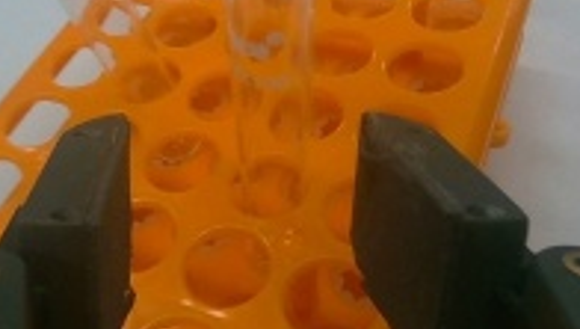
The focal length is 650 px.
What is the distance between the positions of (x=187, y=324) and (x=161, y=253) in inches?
0.75

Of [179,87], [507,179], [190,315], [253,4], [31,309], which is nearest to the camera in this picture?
[31,309]

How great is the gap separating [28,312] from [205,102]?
4.31 inches

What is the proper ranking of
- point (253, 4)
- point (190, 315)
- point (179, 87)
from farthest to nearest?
point (179, 87)
point (190, 315)
point (253, 4)

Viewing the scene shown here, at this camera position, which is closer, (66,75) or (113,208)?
(113,208)

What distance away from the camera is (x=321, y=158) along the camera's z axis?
5.92 inches

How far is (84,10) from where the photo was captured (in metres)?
0.146

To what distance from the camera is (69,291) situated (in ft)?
0.239

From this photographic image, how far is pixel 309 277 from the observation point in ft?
0.433

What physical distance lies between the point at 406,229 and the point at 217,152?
0.252 ft

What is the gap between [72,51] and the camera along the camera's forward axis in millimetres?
183

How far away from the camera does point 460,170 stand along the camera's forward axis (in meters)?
0.088

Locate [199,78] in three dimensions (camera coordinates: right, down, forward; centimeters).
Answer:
(-2.4, -2.3, 17.1)

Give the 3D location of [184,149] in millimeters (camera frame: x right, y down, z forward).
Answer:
(-26, -4, 156)

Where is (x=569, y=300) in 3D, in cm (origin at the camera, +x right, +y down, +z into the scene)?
(2.8, 1.4, 7.0)

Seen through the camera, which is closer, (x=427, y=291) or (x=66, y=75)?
(x=427, y=291)

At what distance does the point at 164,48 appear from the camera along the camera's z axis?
0.589ft

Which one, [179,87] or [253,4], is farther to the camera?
[179,87]

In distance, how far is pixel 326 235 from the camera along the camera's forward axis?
137mm

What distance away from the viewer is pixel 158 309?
0.129 m

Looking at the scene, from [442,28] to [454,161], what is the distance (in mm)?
100

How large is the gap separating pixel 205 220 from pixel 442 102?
0.062 m
